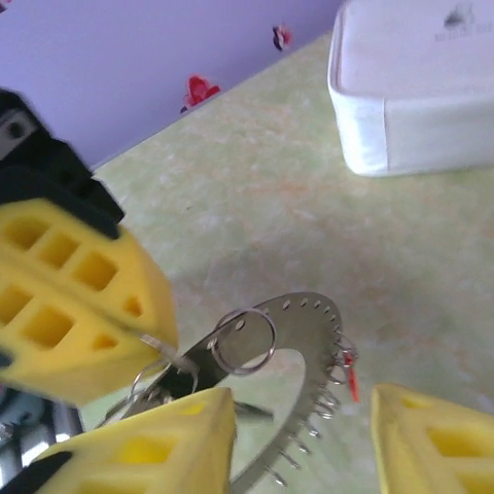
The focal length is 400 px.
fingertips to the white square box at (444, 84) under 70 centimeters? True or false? true
